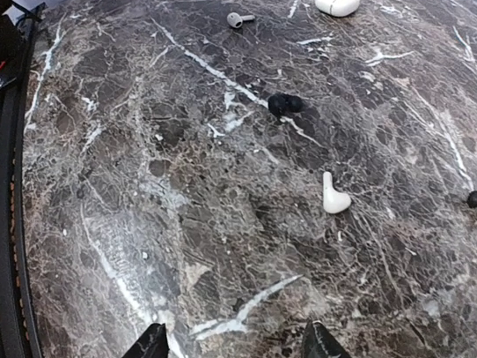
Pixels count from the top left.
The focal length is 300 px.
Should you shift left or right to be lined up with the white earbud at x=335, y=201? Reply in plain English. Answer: To grasp the white earbud at x=335, y=201, the jaws have to slide right.
